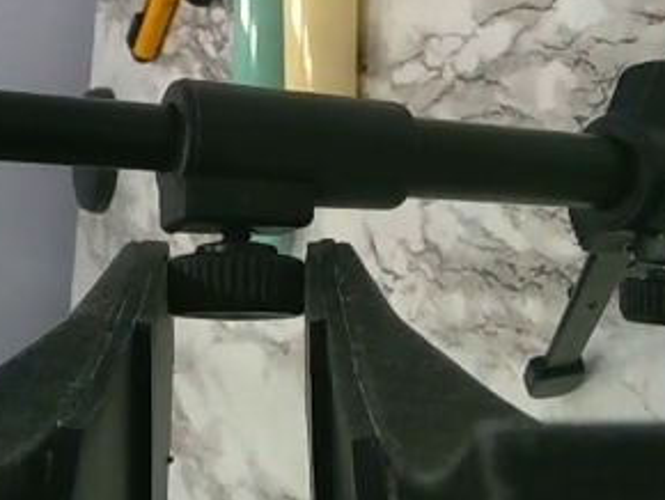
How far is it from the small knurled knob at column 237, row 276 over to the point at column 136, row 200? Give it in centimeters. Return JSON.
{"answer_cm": 57.0}

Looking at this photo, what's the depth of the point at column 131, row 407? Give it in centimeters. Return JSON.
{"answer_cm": 9.9}

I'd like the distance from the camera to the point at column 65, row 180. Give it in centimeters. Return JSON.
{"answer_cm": 88.5}

